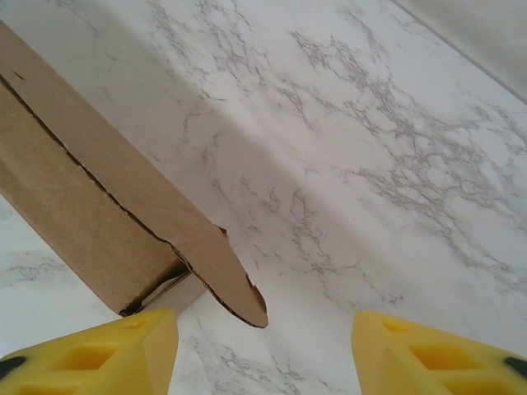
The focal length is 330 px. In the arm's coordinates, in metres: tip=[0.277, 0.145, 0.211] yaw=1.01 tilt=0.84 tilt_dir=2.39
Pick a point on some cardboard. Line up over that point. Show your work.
Cardboard: at (110, 214)
Where the gripper would land: (218, 330)
Error right in the image ≈ -0.056 m
Error up in the image ≈ 0.042 m
Image right, in the arm's axes = (cos(yaw), sin(yaw)) = (cos(1.01), sin(1.01)) = (0.532, 0.847)
Image up, in the arm's axes = (-sin(yaw), cos(yaw)) = (-0.847, 0.532)
Move = error right × image right + error up × image up = -0.056 × (0.532, 0.847) + 0.042 × (-0.847, 0.532) = (-0.065, -0.025) m
New position = tip + move = (0.277, 0.145) + (-0.065, -0.025) = (0.212, 0.120) m
Distance to move = √((-0.065)² + (-0.025)²) = 0.070 m
Lined up already (within 0.02 m)? 0.070 ≥ 0.02, so no
